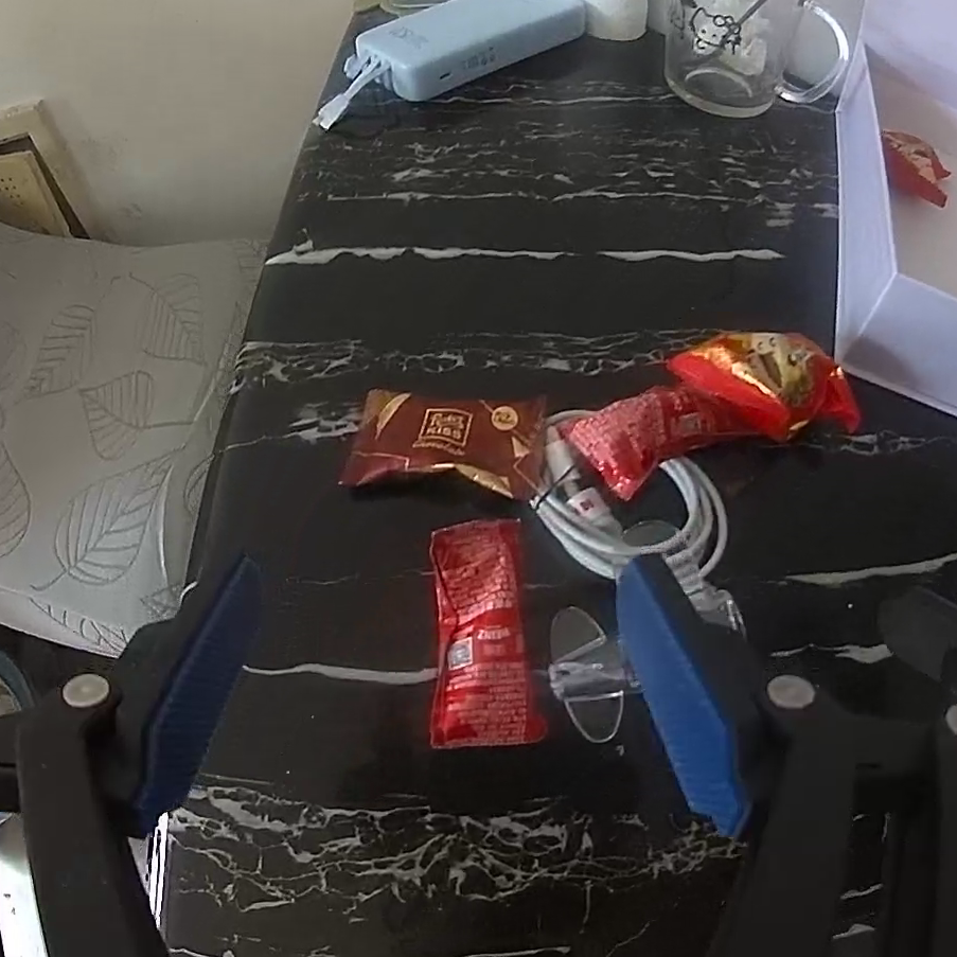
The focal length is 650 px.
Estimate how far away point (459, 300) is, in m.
0.278
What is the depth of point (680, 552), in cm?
19.5
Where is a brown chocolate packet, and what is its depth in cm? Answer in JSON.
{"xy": [412, 435], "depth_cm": 23.0}
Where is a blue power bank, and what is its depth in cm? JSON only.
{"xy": [430, 52], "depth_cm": 35.2}
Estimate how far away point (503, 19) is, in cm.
37.3
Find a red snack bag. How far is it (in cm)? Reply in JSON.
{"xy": [483, 693], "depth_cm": 17.7}
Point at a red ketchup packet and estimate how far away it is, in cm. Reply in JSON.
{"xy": [624, 440], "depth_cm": 20.6}
